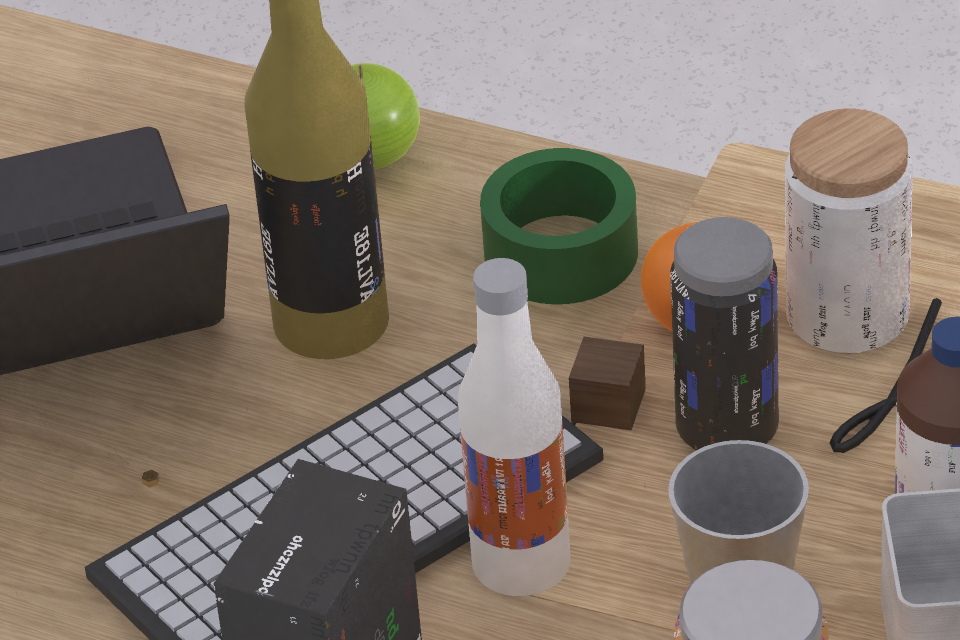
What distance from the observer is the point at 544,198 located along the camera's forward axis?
2.540 meters

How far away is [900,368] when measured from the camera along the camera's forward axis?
242.0 centimetres

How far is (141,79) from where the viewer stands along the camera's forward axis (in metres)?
2.689

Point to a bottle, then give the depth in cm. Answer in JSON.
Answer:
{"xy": [512, 444], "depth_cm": 220.7}

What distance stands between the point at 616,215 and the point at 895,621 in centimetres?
40.2

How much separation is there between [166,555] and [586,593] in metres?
0.256

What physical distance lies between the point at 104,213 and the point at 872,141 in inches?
21.11

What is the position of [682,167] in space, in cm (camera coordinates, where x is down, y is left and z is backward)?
(-14.2, -18.9, -355.5)

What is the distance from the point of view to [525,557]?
227.0 cm

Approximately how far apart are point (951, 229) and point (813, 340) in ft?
0.494

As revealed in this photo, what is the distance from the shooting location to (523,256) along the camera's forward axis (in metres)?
2.466

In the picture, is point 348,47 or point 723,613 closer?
point 723,613

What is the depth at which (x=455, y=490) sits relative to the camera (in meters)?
2.340

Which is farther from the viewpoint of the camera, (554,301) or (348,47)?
(348,47)

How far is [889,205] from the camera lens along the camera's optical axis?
2.352 meters

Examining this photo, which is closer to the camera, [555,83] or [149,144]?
[149,144]

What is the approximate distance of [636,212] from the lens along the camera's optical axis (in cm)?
249.9

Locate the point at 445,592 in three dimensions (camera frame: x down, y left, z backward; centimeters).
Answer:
(16.4, 2.1, -230.0)
